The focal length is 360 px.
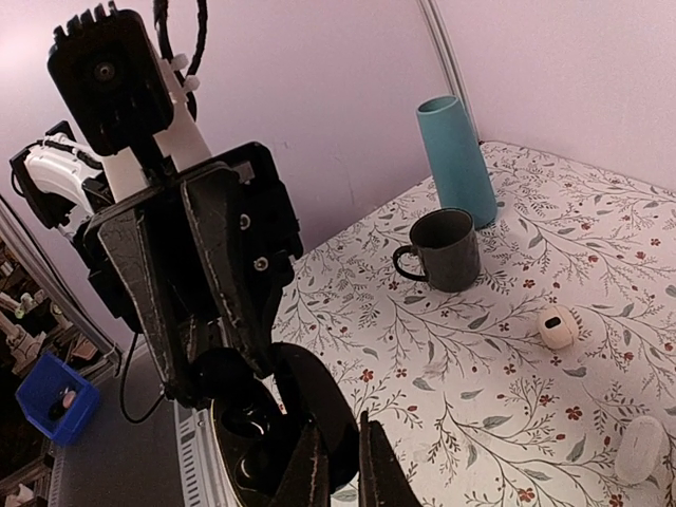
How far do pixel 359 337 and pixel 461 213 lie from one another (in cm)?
22.4

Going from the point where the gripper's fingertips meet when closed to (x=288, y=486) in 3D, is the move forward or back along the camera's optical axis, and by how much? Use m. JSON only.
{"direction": "back", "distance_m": 0.031}

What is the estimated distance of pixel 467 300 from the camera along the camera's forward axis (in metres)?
0.470

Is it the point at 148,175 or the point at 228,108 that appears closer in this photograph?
the point at 148,175

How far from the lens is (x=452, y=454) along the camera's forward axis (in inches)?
12.33

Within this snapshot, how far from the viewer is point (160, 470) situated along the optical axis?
0.423 m

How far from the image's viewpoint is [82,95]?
93 millimetres

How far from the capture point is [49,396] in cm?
63.6

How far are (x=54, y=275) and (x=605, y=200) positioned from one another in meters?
1.064

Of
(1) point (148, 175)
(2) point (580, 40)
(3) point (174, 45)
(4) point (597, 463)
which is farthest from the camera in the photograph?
(3) point (174, 45)

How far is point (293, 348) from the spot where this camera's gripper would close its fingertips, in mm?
34

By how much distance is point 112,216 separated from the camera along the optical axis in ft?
0.406

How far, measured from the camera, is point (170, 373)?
85 mm

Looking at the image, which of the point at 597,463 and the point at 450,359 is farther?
the point at 450,359

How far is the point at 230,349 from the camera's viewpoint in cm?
9.9

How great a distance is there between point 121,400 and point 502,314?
23.19 inches

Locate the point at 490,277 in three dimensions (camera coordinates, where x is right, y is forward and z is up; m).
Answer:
(0.216, 0.484, -0.037)

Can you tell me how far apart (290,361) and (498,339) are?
0.365 meters

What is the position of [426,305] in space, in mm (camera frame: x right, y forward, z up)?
(122, 494, -77)

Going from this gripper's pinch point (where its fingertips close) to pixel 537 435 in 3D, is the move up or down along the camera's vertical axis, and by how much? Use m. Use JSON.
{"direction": "down", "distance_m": 0.130}

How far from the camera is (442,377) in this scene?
39.4 centimetres

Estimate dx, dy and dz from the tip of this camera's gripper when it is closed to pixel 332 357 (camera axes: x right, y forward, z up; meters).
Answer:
(-0.011, 0.396, -0.096)

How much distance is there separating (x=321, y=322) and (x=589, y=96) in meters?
0.613

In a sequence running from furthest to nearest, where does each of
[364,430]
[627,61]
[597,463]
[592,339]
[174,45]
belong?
[174,45] → [627,61] → [592,339] → [597,463] → [364,430]

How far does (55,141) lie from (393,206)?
622 millimetres

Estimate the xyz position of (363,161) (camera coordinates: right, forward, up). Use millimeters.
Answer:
(55, 795, 203)

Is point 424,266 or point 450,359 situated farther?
point 424,266
